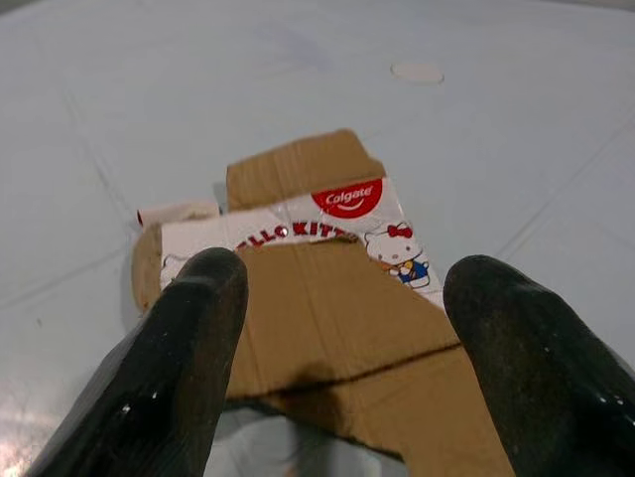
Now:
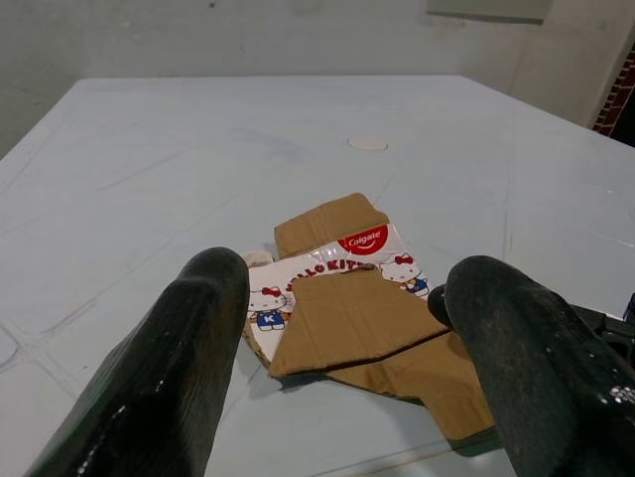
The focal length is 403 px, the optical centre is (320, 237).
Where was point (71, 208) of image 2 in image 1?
[17, 64]
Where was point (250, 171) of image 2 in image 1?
[239, 69]
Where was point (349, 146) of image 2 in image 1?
[389, 68]
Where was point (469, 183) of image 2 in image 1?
[518, 152]
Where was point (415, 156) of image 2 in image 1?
[468, 99]
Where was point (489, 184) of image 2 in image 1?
[548, 161]
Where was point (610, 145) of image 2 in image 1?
out of view
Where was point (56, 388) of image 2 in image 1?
out of view
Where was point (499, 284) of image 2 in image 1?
on the gripper
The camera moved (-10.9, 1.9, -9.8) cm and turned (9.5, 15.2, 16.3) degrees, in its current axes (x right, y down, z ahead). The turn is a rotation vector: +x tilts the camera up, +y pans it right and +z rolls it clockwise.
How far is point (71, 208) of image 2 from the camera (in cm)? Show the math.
Match in image 1: (17, 64)
Lens distortion: small
Corrected for the turn = (17, 64) rotated by (-9.5, -15.2, -16.3) degrees = (-217, 228)
Disparity in x = -217 - 71 = -288 px
Pixels from centre = -217 - 320 = -537 px
Depth = (focal length × move right - pixels from centre × move ahead) / disparity = (403 × (-10.9) - (-537) × (-9.8)) / (-288) = (-4392.7 - 5262.6) / (-288) = -9655.3 / (-288) = 33.5 cm
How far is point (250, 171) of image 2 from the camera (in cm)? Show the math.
Match in image 1: (239, 69)
Lens distortion: small
Corrected for the turn = (239, 69) rotated by (-9.5, -15.2, -16.3) degrees = (88, 175)
Disparity in x = 88 - 250 = -162 px
Pixels from centre = 88 - 320 = -232 px
Depth = (focal length × move right - pixels from centre × move ahead) / disparity = (403 × (-10.9) - (-232) × (-9.8)) / (-162) = (-4392.7 - 2273.6) / (-162) = -6666.3 / (-162) = 41.1 cm
